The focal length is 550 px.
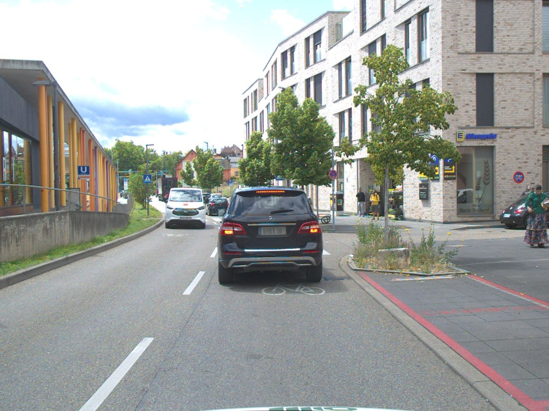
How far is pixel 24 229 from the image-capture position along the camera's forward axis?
498 inches

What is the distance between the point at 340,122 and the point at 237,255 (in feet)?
106

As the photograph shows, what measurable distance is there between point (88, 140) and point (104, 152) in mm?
11918

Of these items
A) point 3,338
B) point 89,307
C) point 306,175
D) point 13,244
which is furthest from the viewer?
point 306,175

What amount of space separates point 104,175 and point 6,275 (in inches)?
2187

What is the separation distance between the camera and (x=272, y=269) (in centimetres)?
956

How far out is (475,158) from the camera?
26.9 meters

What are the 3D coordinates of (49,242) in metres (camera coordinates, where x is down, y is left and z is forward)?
(0.89, 5.63, 13.96)

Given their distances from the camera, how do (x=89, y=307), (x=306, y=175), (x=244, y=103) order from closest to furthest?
1. (x=89, y=307)
2. (x=306, y=175)
3. (x=244, y=103)

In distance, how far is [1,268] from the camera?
36.7 ft

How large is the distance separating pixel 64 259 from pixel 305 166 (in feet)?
54.3

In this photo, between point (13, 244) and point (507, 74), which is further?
point (507, 74)

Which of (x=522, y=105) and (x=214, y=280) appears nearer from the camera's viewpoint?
(x=214, y=280)

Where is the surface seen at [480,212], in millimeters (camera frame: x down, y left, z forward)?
(324, -9990, 26687)

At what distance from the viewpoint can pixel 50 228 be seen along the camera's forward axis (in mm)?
14087

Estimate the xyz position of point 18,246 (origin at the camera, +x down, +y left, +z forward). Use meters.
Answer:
(0.87, 5.67, 12.40)

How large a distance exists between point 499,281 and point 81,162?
38.4m

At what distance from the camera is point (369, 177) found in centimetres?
3698

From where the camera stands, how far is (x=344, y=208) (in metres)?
37.3

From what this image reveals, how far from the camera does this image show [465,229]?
2458 centimetres

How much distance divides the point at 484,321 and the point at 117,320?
14.7ft

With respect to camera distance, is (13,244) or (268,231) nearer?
(268,231)

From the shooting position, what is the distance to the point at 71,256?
12699mm
